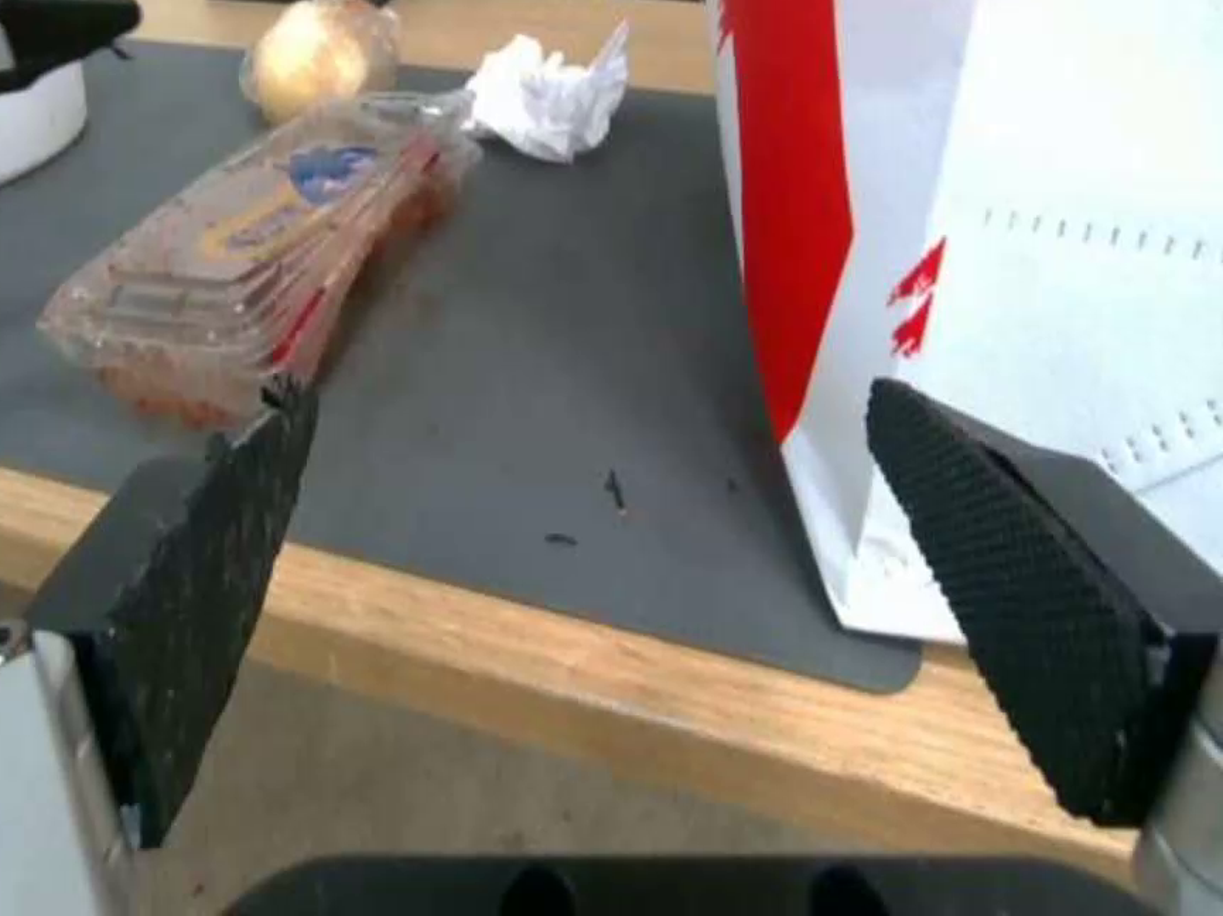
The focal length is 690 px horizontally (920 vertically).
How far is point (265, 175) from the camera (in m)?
0.337
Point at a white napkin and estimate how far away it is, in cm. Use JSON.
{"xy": [542, 105], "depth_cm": 44.0}
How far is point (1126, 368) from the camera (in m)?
0.161
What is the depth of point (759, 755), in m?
0.192
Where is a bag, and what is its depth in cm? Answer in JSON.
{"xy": [970, 86], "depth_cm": 15.0}
